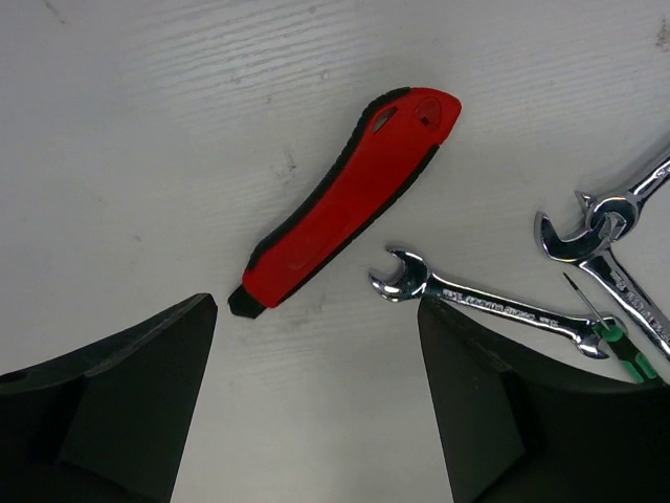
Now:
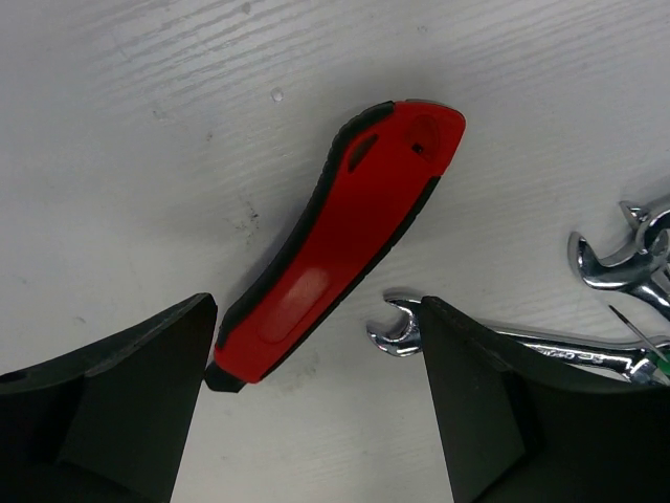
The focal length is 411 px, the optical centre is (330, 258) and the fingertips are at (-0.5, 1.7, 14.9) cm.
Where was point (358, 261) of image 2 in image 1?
[371, 204]
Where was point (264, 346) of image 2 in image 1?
[285, 272]
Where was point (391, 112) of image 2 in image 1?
[408, 92]
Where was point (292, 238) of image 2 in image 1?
[321, 183]
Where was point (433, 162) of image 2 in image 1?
[436, 133]
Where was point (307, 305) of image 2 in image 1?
[325, 238]
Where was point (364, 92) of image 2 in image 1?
[389, 79]
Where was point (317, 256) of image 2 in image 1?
[339, 197]
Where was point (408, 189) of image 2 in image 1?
[415, 151]
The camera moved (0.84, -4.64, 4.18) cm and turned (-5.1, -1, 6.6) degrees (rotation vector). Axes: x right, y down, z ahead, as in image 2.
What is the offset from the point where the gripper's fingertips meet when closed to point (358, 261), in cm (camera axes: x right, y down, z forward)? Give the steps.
In image 1: (371, 204)
Lens distortion: small
With the camera's turn undone = (371, 204) rotated by (5.1, 1, -6.6) degrees = (370, 161)
Shift in y = 161 - 261 = -100 px
Pixels from centre = 161 - 258 = -97 px
Depth = (focal length * move down - pixels from centre * move ahead) / shift = (411 * (-4.64) - (-97) * 4.18) / (-100) = (-1907.04 - (-405.46)) / (-100) = -1501.58 / (-100) = 15.0 cm
Right of the camera = (x - centre x) * depth / focal length = (358 - 330) * 15.0 / 411 = 1.0 cm
Down from the camera = (y - centre y) * depth / focal length = (261 - 258) * 15.0 / 411 = 0.1 cm
Offset = (right, down, depth) - fingertips = (1.0, 0.1, 15.0) - (-0.5, 1.7, 14.9) = (1.5, -1.6, 0.1) cm
Between the fingers? maybe
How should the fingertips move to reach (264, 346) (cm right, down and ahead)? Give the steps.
In image 1: (285, 272)
Lens distortion: small
With the camera's turn undone = (285, 272) rotated by (5.1, 1, -6.6) degrees = (292, 240)
Shift in y = 240 - 346 = -106 px
Pixels from centre = 240 - 258 = -18 px
Depth = (focal length * move down - pixels from centre * move ahead) / shift = (411 * (-4.64) - (-18) * 4.18) / (-106) = (-1907.04 - (-75.24)) / (-106) = -1831.8 / (-106) = 17.3 cm
Right of the camera = (x - centre x) * depth / focal length = (264 - 330) * 17.3 / 411 = -2.8 cm
Down from the camera = (y - centre y) * depth / focal length = (346 - 258) * 17.3 / 411 = 3.7 cm
Offset = (right, down, depth) - fingertips = (-2.8, 3.7, 17.3) - (-0.5, 1.7, 14.9) = (-2.3, 2.0, 2.4) cm
Between the fingers? no
